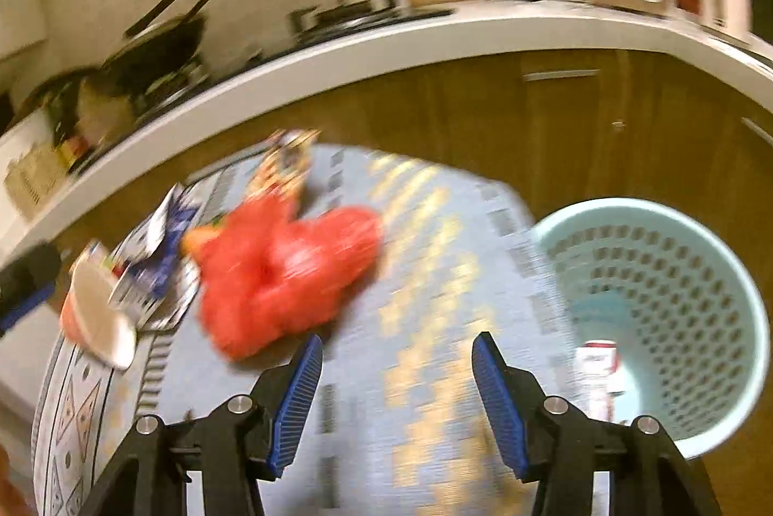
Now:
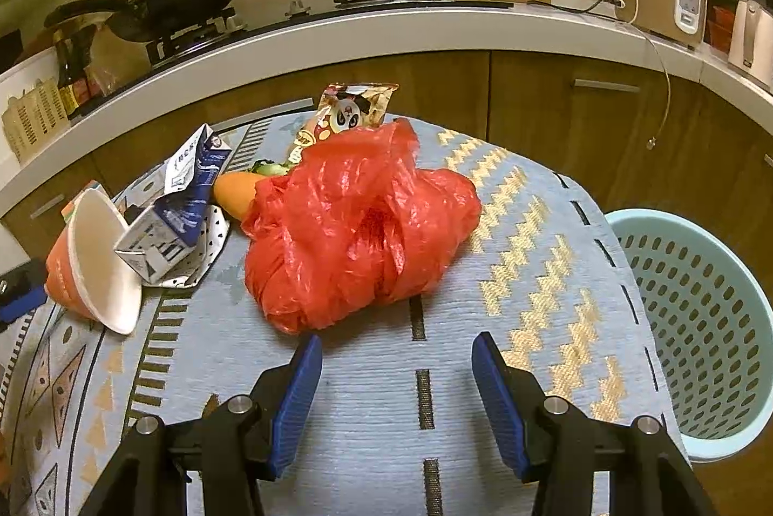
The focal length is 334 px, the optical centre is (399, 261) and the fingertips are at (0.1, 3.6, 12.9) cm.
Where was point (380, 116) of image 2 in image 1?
[311, 159]
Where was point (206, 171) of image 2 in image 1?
[175, 230]
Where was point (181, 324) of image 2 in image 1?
[167, 357]
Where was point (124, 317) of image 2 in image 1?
[125, 355]
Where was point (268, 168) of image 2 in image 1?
[223, 220]
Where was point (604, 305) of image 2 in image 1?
[503, 318]
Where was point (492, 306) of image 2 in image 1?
[386, 329]
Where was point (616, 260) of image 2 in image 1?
[532, 268]
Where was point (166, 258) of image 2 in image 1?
[146, 306]
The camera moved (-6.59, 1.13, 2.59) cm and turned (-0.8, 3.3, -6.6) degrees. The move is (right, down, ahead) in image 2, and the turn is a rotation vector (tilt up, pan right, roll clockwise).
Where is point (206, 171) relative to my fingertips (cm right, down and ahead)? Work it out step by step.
Same point in image 1: (175, 230)
Lens distortion: too large to triangulate
Depth by eye: about 21.4 cm
Right of the camera: about -14.5 cm
Down from the camera: about -6.8 cm
From the fingertips = (right, down, depth) - fingertips = (-14.5, -6.8, 21.4) - (0.1, 3.6, 12.9) = (-14.6, -10.4, 8.5) cm
Between the fingers? no
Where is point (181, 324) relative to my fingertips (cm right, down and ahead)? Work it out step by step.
Same point in image 1: (167, 357)
Lens distortion: too large to triangulate
Depth by eye: about 17.0 cm
Right of the camera: about -13.3 cm
Down from the camera: about 3.9 cm
From the fingertips = (right, down, depth) - fingertips = (-13.3, 3.9, 17.0) - (0.1, 3.6, 12.9) = (-13.4, 0.3, 4.1) cm
Between the fingers? no
